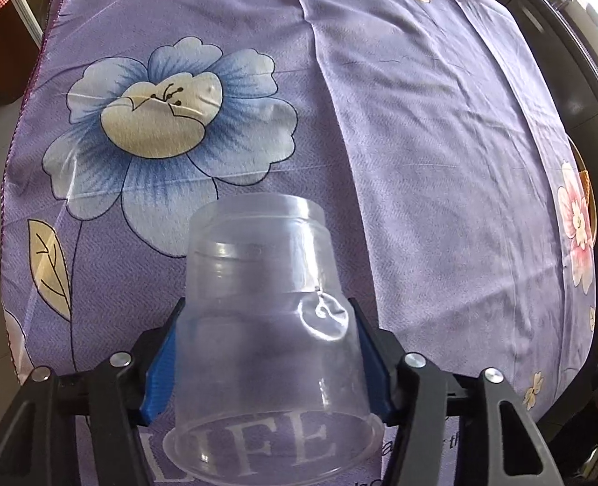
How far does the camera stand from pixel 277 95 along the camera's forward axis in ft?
0.475

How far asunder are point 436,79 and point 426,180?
0.327 ft

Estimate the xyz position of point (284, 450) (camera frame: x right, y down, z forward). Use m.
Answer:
(-0.004, 0.108, 0.121)

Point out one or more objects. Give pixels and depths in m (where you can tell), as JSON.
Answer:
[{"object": "clear plastic cup", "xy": [269, 301]}, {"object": "purple flowered tablecloth", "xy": [409, 113], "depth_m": 0.168}]

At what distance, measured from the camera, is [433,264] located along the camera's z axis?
0.509ft

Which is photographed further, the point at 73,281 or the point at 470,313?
the point at 470,313

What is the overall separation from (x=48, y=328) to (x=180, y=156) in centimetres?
11.3

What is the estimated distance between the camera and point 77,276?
0.107 m

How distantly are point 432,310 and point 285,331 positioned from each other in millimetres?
104

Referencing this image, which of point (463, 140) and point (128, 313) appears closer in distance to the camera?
point (128, 313)

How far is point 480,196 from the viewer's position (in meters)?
0.175

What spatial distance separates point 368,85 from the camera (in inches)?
6.43

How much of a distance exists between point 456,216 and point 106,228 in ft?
0.656

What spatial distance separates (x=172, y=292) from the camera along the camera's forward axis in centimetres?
11.9

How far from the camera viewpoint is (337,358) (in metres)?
0.088

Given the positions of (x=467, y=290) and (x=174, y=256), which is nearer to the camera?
(x=174, y=256)

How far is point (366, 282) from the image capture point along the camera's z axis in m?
0.142

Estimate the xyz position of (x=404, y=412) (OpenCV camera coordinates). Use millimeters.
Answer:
(31, 47, 66)
